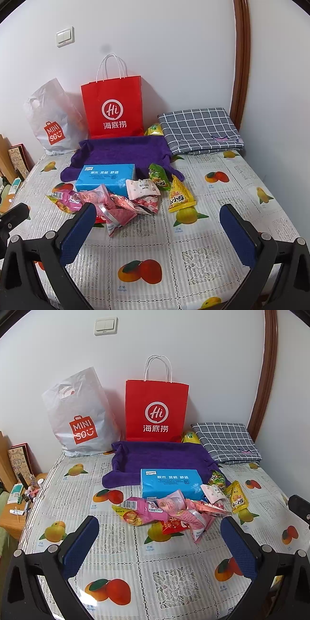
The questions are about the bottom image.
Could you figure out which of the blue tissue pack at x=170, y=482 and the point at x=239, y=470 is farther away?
point at x=239, y=470
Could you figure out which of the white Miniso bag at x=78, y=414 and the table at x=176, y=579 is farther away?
white Miniso bag
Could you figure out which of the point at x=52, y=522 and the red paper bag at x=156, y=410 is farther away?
red paper bag at x=156, y=410
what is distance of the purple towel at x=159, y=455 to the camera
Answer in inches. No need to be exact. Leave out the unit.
22
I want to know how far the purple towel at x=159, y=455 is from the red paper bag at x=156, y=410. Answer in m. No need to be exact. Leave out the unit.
0.17
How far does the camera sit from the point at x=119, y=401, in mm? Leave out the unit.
562
